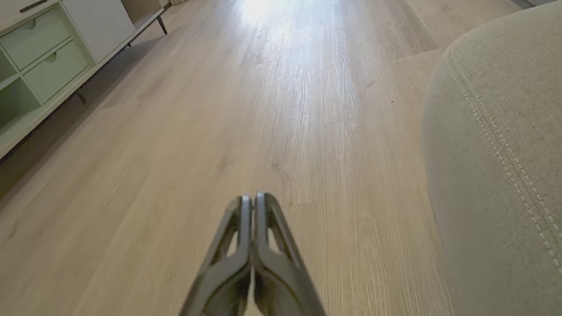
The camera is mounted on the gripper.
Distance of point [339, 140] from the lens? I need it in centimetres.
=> 95.9 centimetres
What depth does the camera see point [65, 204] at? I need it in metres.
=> 1.129 metres
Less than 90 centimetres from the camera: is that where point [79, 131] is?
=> Nope
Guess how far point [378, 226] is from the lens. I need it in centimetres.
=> 70.9 centimetres
